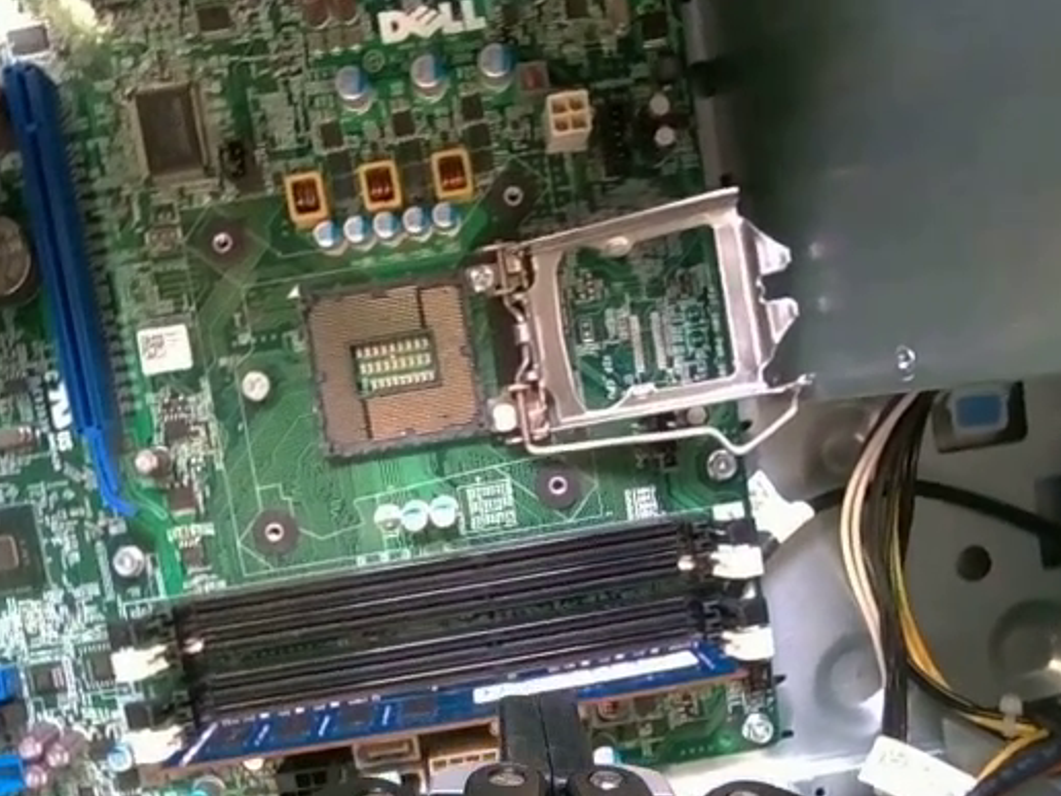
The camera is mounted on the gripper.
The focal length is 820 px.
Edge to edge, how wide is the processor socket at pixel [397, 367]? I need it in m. Roughly 0.04 m.
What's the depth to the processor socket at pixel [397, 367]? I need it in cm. That's 21 cm.
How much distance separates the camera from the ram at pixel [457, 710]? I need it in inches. Around 8 in.
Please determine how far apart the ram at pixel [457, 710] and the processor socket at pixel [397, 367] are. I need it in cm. ~9 cm
